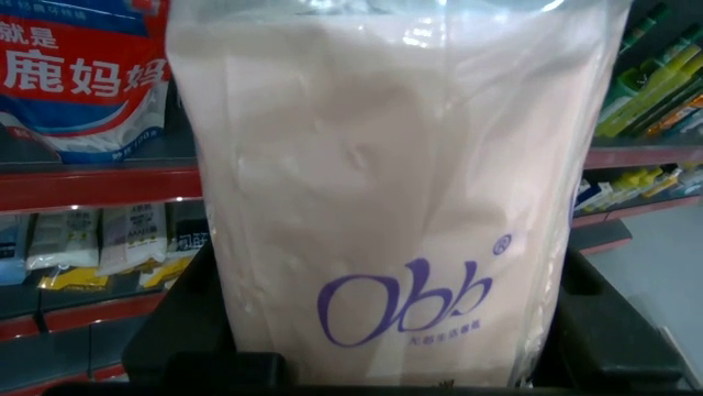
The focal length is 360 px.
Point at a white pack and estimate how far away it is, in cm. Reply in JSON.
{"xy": [133, 223], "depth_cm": 66.1}
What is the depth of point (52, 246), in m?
0.62
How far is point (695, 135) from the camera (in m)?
0.95
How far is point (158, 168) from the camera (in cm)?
35.8
